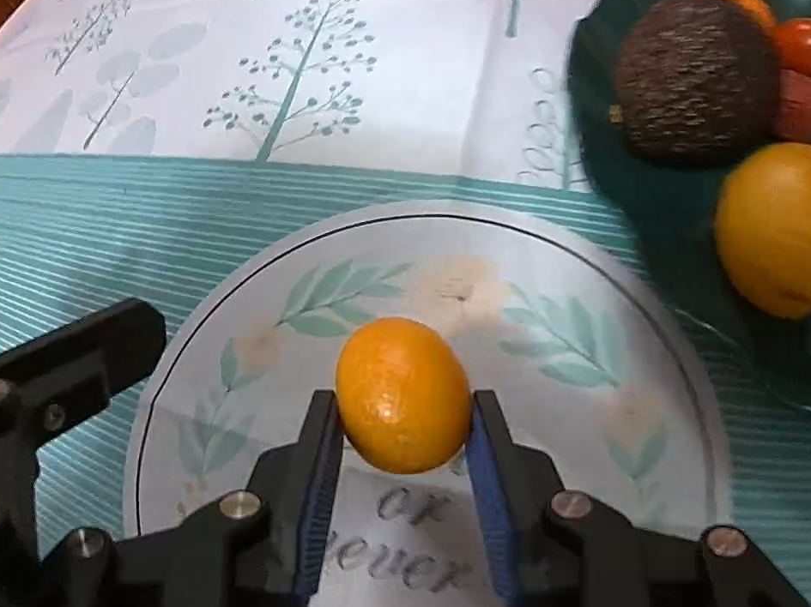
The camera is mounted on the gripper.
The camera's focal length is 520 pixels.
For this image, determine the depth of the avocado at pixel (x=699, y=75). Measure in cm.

roughly 13.7 cm

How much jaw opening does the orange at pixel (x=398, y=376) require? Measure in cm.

roughly 2.7 cm

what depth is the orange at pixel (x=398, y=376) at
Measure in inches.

roughly 4.1 in

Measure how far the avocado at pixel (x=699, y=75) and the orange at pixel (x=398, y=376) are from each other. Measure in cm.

roughly 12.9 cm

